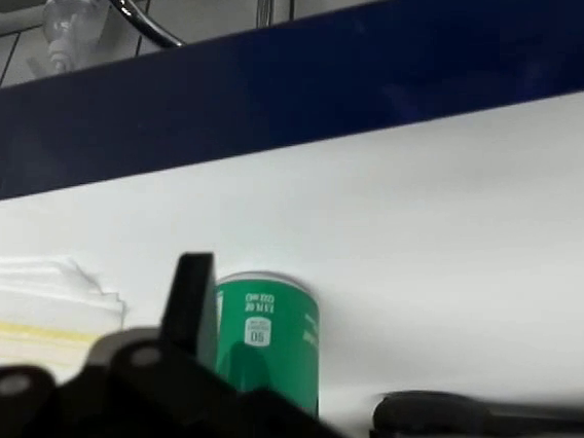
A straight line from the can at pixel <269, 330> to point <52, 255> would be four inches long.
The camera depth at the can at pixel <269, 330> is thirteen inches.
Measured from the camera, point <545, 391> is seventeen inches away.
From the viewpoint of this photo, point <558, 306> is fourteen inches away.
In camera coordinates, point <482, 423> has a depth of eighteen inches.
